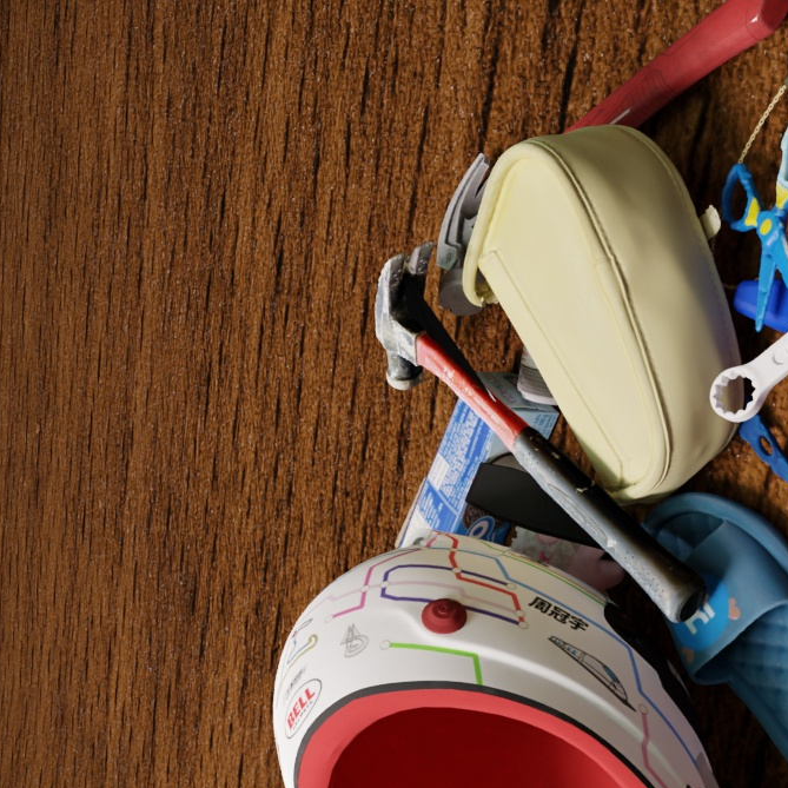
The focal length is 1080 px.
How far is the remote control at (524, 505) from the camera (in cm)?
77.4
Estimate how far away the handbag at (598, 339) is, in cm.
69.3
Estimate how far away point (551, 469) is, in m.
0.699
